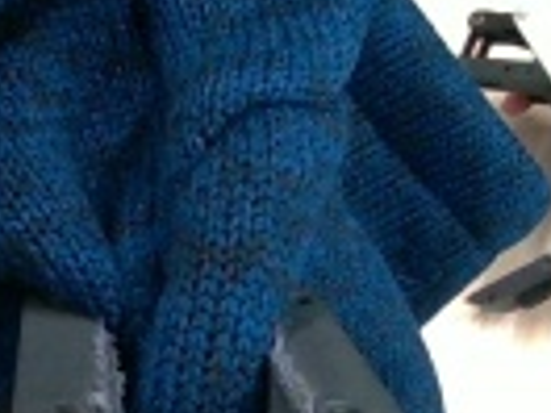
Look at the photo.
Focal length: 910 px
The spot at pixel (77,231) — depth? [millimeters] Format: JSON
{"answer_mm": 94}

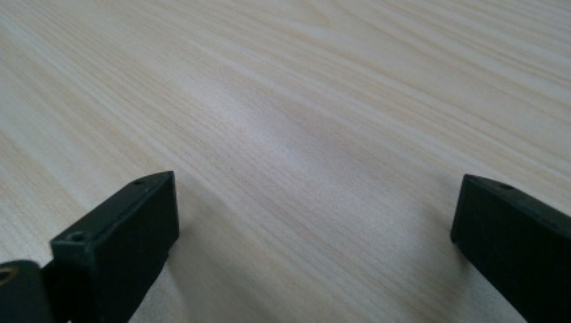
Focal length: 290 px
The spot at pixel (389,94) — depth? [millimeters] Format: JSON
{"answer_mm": 126}

